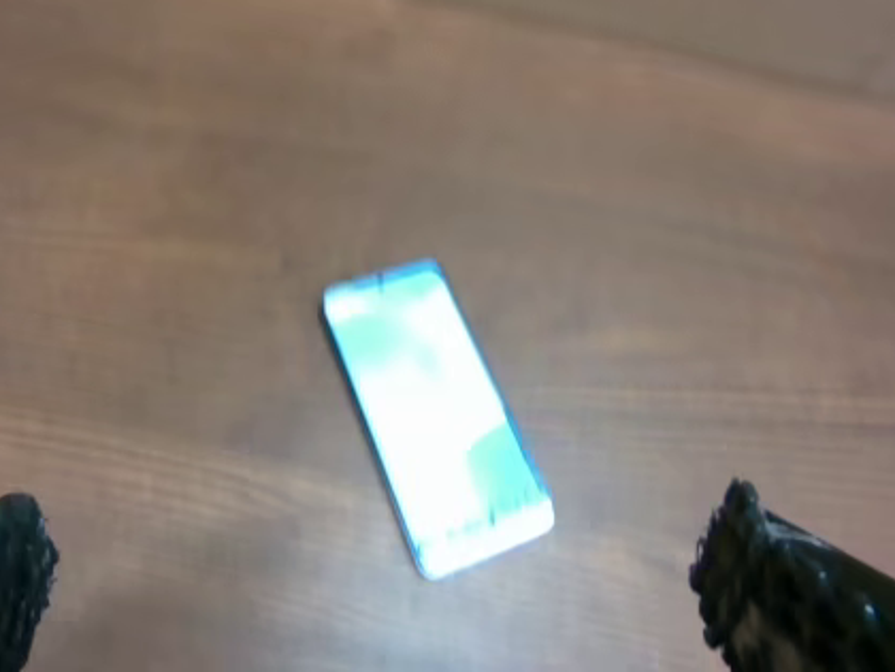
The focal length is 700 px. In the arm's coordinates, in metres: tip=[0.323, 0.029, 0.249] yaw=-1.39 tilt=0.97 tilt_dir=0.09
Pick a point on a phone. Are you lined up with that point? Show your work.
Phone: pixel (467, 489)
Where the gripper would land, going straight down: (308, 631)
Error right in the picture ≈ 0.076 m
Error up in the picture ≈ 0.066 m
Picture right, in the arm's axes = (cos(yaw), sin(yaw)) = (cos(-1.39), sin(-1.39)) = (0.180, -0.984)
Picture up, in the arm's axes = (-sin(yaw), cos(yaw)) = (0.984, 0.180)
Move = error right × picture right + error up × picture up = 0.076 × (0.180, -0.984) + 0.066 × (0.984, 0.180) = (0.079, -0.063) m
New position = tip + move = (0.323, 0.029) + (0.079, -0.063) = (0.402, -0.034) m
Distance to move = √(0.079² + (-0.063)²) = 0.101 m
Lined up (within 0.02 m)? 0.101 ≥ 0.02, so no
